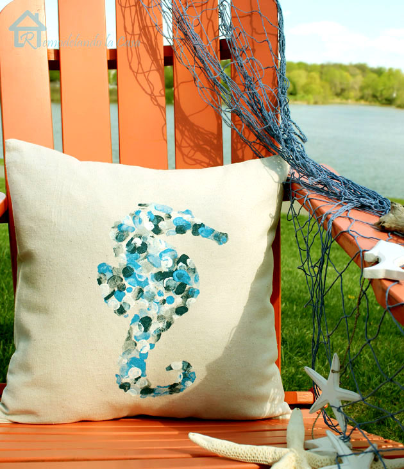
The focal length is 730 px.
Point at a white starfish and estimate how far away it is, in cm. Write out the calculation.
Location: (331, 392)
Opposite edges: (334, 353), (344, 432)
Apparent size = sqrt((344 - 334)**2 + (432 - 353)**2) = 80 px
True size ~ 10.5 cm
Depth = focal length * true size / apparent size = 730 * 10.5 / 80 = 95.8 cm
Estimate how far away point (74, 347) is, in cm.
103.4
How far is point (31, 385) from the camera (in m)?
1.04
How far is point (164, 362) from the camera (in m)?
1.04
